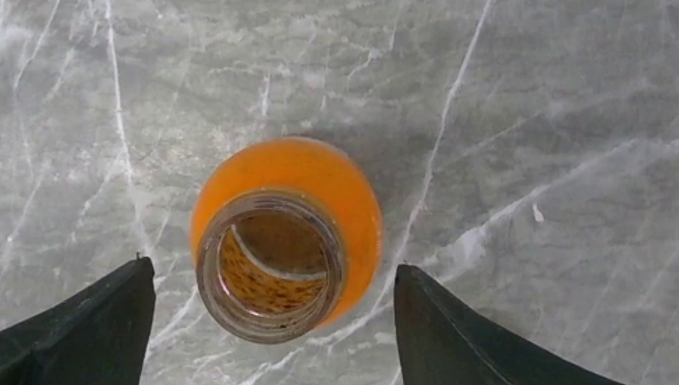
[request] Work out whether point <410, 325> or point <540, 42> is the more distant one.
[reply] point <540, 42>
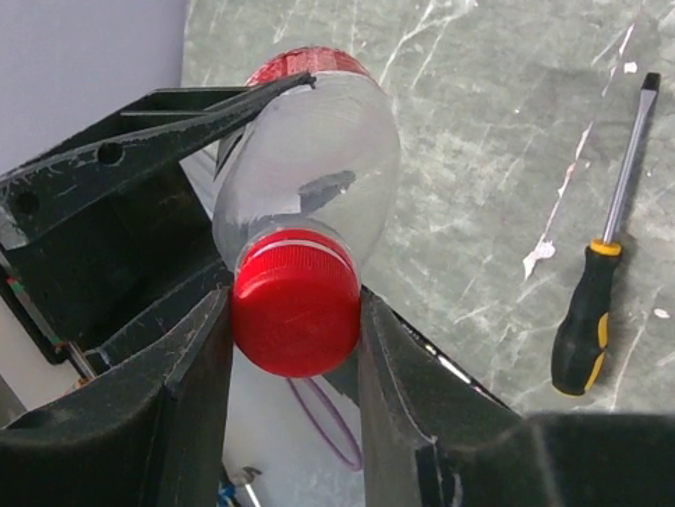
[request] Work out whether point <292, 319> or point <412, 126> is the more distant one.
[reply] point <412, 126>
